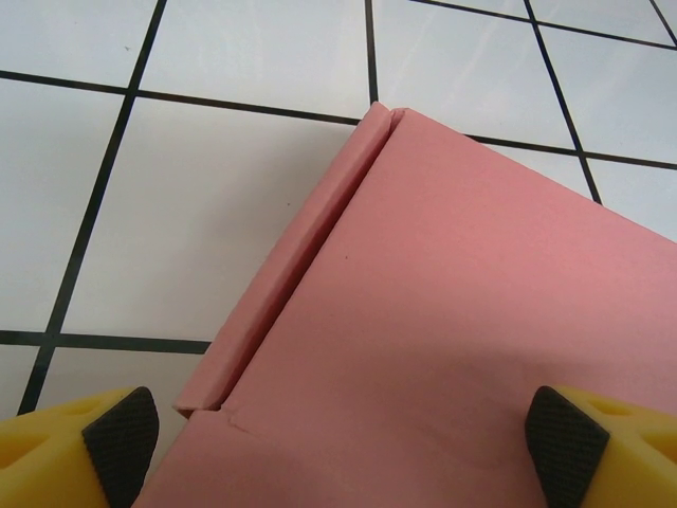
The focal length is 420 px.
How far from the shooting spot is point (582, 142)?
0.654ft

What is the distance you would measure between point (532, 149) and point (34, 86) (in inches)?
8.21

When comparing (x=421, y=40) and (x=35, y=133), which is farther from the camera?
(x=421, y=40)

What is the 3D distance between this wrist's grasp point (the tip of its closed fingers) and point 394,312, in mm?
24

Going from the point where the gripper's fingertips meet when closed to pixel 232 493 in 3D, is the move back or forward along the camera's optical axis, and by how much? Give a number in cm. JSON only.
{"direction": "back", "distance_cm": 2.0}

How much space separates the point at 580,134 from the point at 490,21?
8.6 centimetres

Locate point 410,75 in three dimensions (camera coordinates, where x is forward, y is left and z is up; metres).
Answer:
(0.199, -0.036, 0.086)

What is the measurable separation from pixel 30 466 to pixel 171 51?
0.557ft

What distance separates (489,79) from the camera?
0.684 ft

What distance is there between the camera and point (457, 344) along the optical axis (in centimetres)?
9.4

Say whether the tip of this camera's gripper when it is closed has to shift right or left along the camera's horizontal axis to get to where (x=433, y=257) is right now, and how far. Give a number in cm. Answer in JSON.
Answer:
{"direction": "right", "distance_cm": 2.2}

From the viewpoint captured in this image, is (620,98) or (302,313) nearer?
(302,313)

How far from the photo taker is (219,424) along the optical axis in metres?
0.08

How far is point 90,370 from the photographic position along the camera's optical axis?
0.12m

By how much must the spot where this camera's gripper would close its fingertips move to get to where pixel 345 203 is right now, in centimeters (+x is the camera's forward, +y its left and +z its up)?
(1.8, -0.1, 4.8)

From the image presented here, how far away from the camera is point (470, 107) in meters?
0.20

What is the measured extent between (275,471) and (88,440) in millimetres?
33

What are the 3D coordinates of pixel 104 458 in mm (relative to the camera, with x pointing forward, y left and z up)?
(76, 42, -37)

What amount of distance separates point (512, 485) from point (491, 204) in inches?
2.66

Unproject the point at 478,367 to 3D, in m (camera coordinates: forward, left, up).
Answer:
(0.093, -0.032, -0.025)

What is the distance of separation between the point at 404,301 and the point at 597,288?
54 millimetres

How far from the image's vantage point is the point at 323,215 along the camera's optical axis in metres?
0.10

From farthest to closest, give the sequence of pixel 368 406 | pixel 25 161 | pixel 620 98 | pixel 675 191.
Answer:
pixel 620 98 → pixel 675 191 → pixel 25 161 → pixel 368 406

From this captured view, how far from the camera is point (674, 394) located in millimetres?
99

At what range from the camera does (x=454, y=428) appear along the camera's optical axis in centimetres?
8.6

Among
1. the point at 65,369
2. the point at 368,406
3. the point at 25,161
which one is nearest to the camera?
the point at 368,406

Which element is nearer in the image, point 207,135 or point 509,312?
point 509,312
